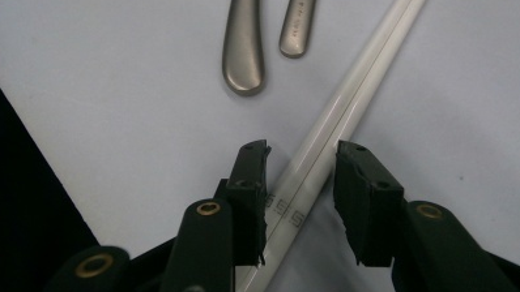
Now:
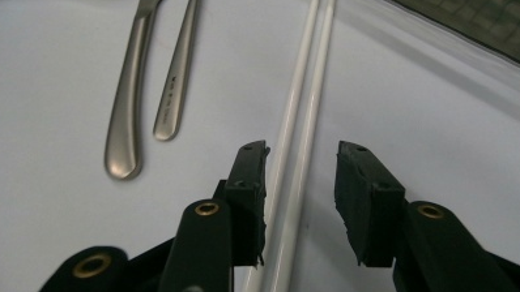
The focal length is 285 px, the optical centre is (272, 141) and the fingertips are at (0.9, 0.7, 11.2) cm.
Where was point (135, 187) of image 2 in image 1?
[257, 104]
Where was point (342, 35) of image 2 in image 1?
out of view
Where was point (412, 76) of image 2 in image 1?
out of view
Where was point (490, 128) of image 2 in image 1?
out of view
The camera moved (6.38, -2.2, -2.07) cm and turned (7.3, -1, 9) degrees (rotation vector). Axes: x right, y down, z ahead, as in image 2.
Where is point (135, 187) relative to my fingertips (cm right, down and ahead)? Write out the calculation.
Match in image 1: (257, 104)
Lens distortion: small
Without the rotation = (257, 104) rotated by (-7.3, 1, -9) degrees = (259, 143)
Parallax in x = 259 - 135 = 124 px
Pixels from centre = 259 - 272 = -13 px
Depth = (focal length * move right - pixels from centre * move ahead) / parallax = (285 * 6.38 - (-13) * (-2.07)) / 124 = (1818.3 - 26.91) / 124 = 1791.39 / 124 = 14.4 cm
Right of the camera = (x - centre x) * depth / focal length = (135 - 272) * 14.4 / 285 = -6.9 cm
Down from the camera = (y - centre y) * depth / focal length = (187 - 141) * 14.4 / 285 = 2.3 cm
Offset = (right, down, depth) - fingertips = (-6.9, 2.3, 14.4) - (0.9, 0.7, 11.2) = (-7.8, 1.6, 3.2) cm
Would the fingertips close on that exact spot? no
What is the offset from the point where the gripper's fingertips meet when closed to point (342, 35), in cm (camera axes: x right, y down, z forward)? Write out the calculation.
Match in image 1: out of view, so can't triangulate
Depth by eye ≈ 16.9 cm
Right of the camera = (x - centre x) * depth / focal length = (342 - 272) * 16.9 / 285 = 4.2 cm
Down from the camera = (y - centre y) * depth / focal length = (35 - 141) * 16.9 / 285 = -6.3 cm
Offset = (right, down, depth) - fingertips = (4.2, -6.3, 16.9) - (0.9, 0.7, 11.2) = (3.3, -7.0, 5.7) cm
Would the fingertips close on that exact spot? no
